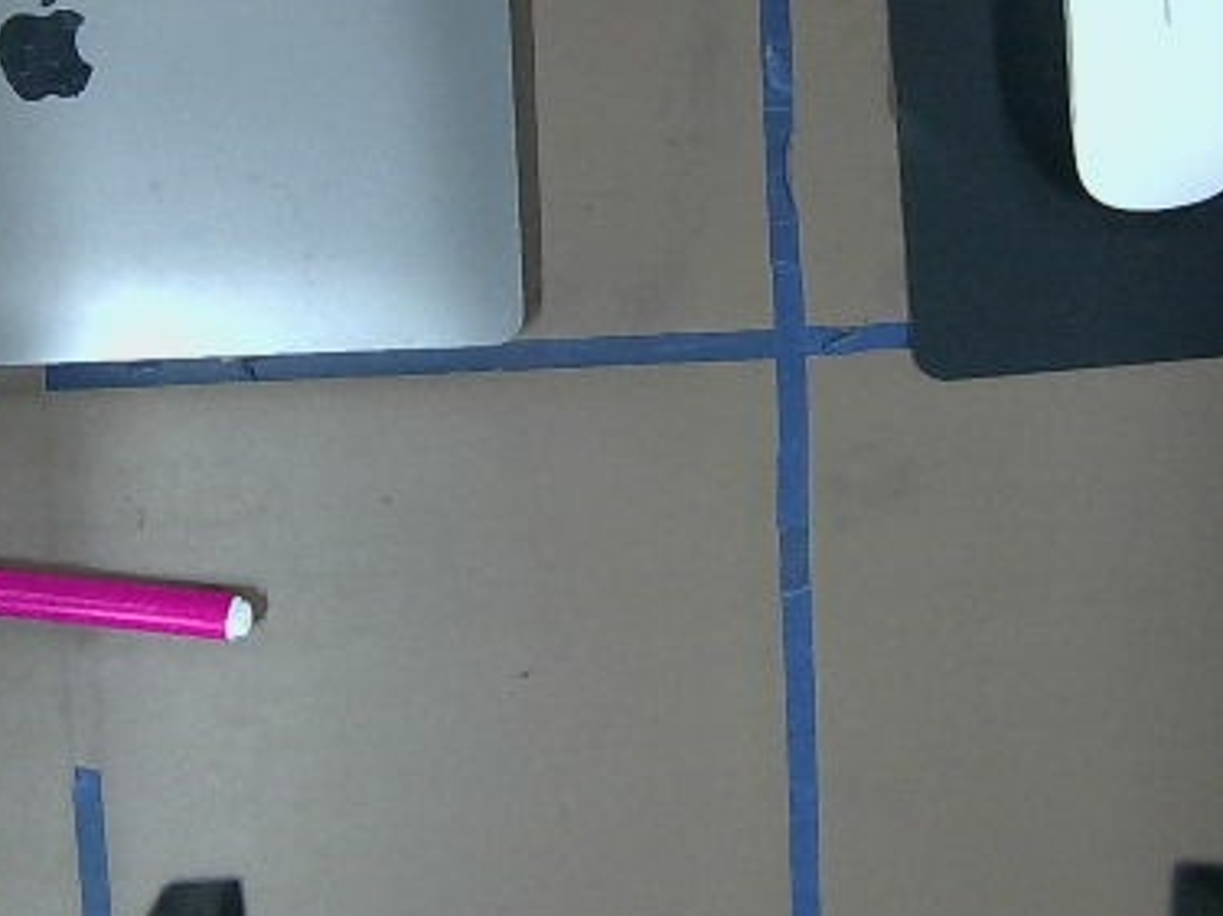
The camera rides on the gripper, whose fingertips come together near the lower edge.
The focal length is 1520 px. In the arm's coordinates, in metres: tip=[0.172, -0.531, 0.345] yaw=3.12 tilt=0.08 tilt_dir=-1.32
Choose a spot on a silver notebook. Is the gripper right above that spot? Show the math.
Silver notebook: at (40, 30)
Going straight down, the gripper lands at: (655, 507)
Error right in the picture ≈ -0.192 m
Error up in the picture ≈ 0.158 m
Picture right, in the arm's axes = (cos(yaw), sin(yaw)) = (cos(3.12), sin(3.12)) = (-1.000, 0.022)
Picture up, in the arm's axes = (-sin(yaw), cos(yaw)) = (-0.022, -1.000)
Move = error right * picture right + error up * picture up = -0.192 * (-1.000, 0.022) + 0.158 * (-0.022, -1.000) = (0.189, -0.162) m
Goal = tip + move = (0.172, -0.531) + (0.189, -0.162) = (0.361, -0.693) m
Length of the move = sqrt(0.189^2 + (-0.162)^2) = 0.249 m
Lined up (within 0.02 m)? 0.249 >= 0.02, so no
